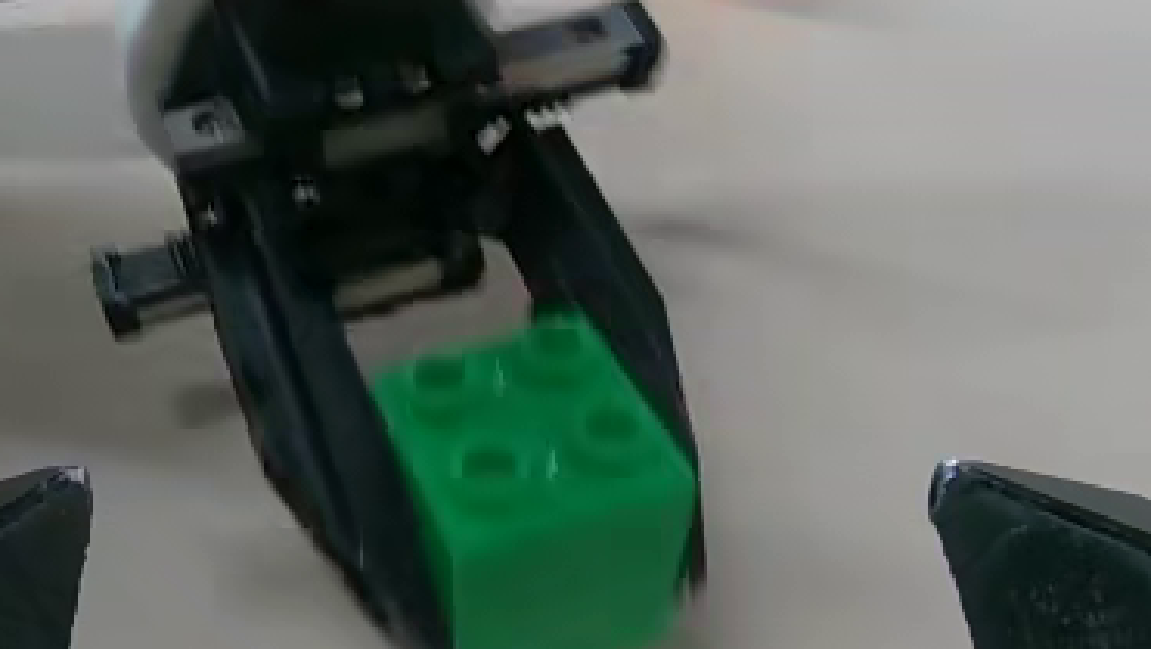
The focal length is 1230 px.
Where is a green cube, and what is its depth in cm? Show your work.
Location: (553, 485)
Edges: (426, 541), (689, 467)
Apparent size = sqrt((689 - 426)^2 + (541 - 467)^2) = 273 px
Real size: about 3.4 cm
Depth = focal length * real size / apparent size = 1230 * 3.4 / 273 = 15.3 cm
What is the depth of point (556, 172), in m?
0.198
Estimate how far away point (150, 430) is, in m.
0.228
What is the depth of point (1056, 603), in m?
0.085
